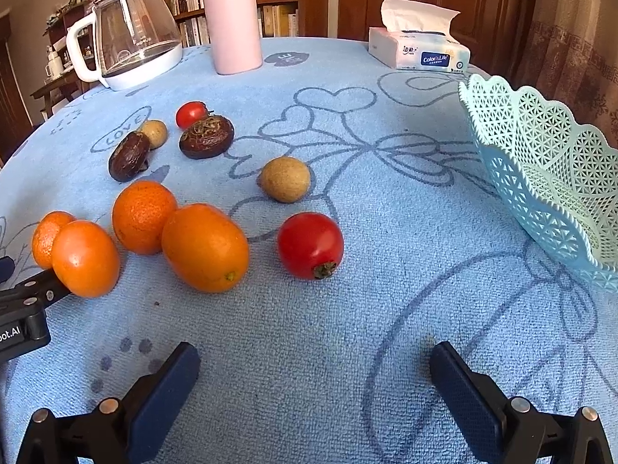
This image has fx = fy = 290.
If the small brown fruit at pixel (285, 176) is tapped gently on its right side as the camera sees it, so it shifts a bit, are the tissue pack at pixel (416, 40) and the small brown fruit at pixel (285, 176) further apart or closer together afterwards?
1) closer together 2) further apart
-> 2)
If someone wrongly assumed the red tomato at pixel (308, 241) and the pink bottle at pixel (234, 48) were equally far from the camera, would they overestimate or underestimate how big the red tomato at pixel (308, 241) is compared with the pink bottle at pixel (234, 48)?
1) overestimate 2) underestimate
-> 1)
If a scanner read this picture from top to bottom, which of the pink bottle at pixel (234, 48) or the small brown fruit at pixel (285, 176) would get scanned first?
1) the small brown fruit 2) the pink bottle
-> 2)
If the screen darkens row by row starting at the bottom, which of the small brown fruit at pixel (285, 176) or the tissue pack goes dark first?
1) the tissue pack 2) the small brown fruit
-> 2)
On a mirror-reversed display of this view, which side of the tissue pack would the red tomato at pixel (308, 241) show up on, right or left?
1) right 2) left
-> 1)
Suppose the pink bottle at pixel (234, 48) and the red tomato at pixel (308, 241) traded spots. Would the pink bottle at pixel (234, 48) then be farther from the camera than the red tomato at pixel (308, 241)?
1) no 2) yes
-> 1)
